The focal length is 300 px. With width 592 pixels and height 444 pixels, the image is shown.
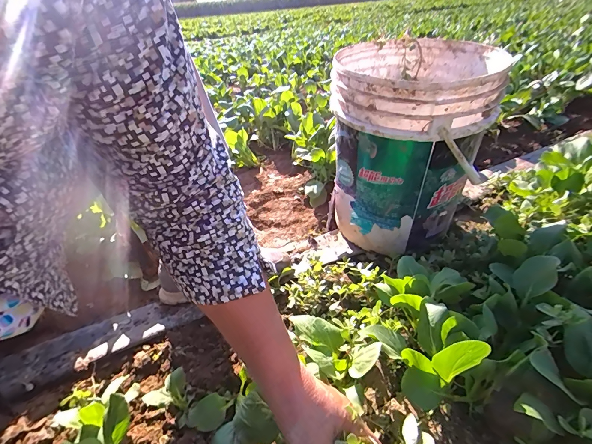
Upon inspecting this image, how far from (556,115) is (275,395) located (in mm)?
1423

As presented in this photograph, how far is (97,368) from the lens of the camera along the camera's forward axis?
492mm

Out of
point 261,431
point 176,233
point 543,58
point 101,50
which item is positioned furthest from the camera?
point 543,58

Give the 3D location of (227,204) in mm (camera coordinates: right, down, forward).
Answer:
(-67, -17, 299)

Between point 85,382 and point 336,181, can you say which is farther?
point 336,181

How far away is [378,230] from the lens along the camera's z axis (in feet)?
2.100

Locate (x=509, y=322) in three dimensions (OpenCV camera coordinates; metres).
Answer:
(0.275, 0.129, 0.389)

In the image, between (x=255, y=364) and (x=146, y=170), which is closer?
(x=146, y=170)

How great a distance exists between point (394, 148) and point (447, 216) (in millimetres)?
217

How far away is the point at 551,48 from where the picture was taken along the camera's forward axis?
159.0cm

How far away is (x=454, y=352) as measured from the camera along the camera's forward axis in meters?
0.315

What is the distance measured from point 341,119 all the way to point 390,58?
0.257 metres

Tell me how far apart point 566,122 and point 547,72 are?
53.0 centimetres

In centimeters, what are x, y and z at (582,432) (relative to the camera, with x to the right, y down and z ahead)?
(25.1, 18.4, 26.4)

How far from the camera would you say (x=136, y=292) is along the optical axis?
0.655m

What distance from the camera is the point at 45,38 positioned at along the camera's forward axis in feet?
0.498

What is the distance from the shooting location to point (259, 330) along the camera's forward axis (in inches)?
11.74

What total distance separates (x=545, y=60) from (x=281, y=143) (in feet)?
4.317

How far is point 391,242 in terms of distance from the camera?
63.0 centimetres

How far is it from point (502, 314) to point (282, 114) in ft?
3.184

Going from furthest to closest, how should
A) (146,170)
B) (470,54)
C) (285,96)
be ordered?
(285,96)
(470,54)
(146,170)

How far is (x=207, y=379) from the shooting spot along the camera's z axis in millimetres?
446
